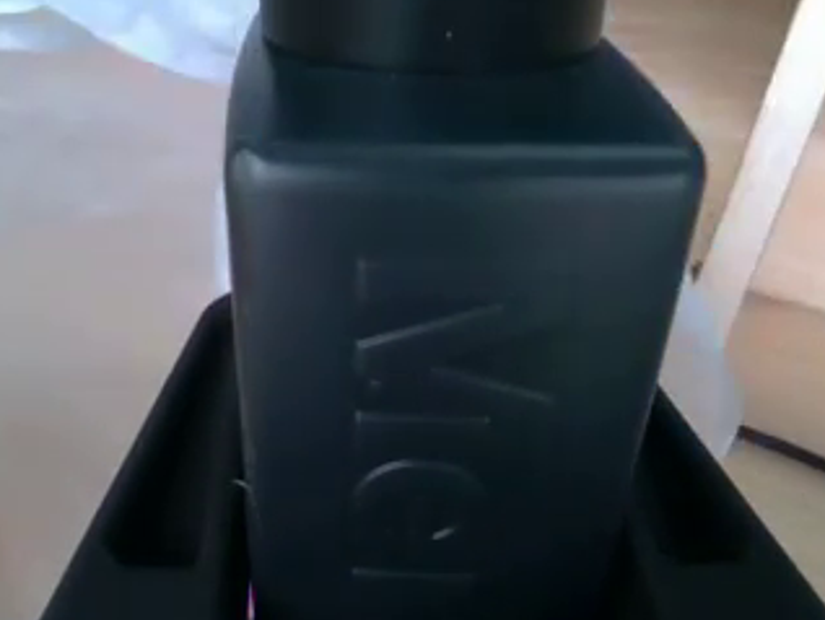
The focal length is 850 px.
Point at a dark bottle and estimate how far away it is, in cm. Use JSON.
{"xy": [463, 159], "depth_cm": 5.9}
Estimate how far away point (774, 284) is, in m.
0.403
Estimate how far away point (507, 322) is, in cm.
6.4
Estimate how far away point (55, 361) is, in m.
0.273
